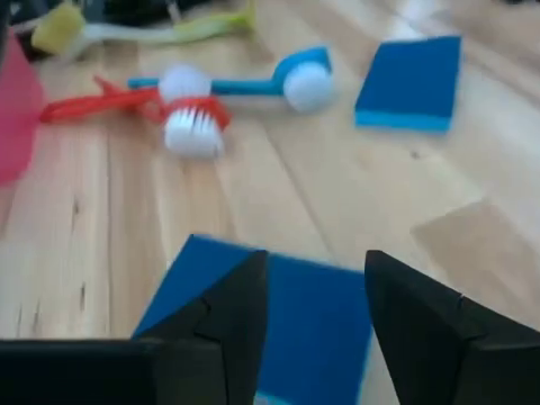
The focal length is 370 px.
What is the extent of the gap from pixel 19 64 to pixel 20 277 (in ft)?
0.81

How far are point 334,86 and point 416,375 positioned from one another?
0.26 meters

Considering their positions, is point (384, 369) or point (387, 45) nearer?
point (384, 369)

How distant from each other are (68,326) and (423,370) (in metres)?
0.19

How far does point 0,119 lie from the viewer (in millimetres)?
292

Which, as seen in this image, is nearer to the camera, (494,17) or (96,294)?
(96,294)

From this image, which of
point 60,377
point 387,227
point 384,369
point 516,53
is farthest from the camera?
point 516,53

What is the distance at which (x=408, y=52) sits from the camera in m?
0.28

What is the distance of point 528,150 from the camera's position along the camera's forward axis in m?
0.20

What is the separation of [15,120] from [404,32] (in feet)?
1.14

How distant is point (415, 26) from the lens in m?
0.33

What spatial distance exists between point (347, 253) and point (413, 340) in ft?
0.38

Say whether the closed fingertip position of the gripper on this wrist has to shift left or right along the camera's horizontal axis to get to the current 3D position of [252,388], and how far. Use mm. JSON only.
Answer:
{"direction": "left", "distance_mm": 19}

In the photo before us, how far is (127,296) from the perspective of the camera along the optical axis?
0.655 feet

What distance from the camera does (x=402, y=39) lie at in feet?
0.96

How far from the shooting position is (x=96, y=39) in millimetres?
425

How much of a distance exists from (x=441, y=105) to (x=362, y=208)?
3.64 inches

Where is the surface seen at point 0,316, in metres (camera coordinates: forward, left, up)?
(0.209, 0.152, -0.064)

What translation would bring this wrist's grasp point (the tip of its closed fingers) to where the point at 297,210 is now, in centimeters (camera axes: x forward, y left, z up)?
(10.5, -0.1, 1.5)

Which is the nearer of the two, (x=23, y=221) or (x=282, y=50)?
(x=23, y=221)

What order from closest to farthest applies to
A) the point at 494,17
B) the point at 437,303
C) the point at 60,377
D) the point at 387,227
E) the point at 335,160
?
the point at 60,377 → the point at 437,303 → the point at 387,227 → the point at 335,160 → the point at 494,17

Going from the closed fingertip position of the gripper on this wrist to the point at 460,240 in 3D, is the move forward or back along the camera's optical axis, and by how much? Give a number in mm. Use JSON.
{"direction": "forward", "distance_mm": 69}

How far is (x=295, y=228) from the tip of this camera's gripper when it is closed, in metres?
0.10

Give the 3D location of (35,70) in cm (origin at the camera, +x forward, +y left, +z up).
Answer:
(44.3, 27.9, 15.7)

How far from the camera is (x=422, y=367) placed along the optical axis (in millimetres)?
68

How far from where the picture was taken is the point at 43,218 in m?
0.26

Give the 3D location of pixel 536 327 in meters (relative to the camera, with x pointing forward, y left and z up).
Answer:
(0.143, -0.110, -0.052)
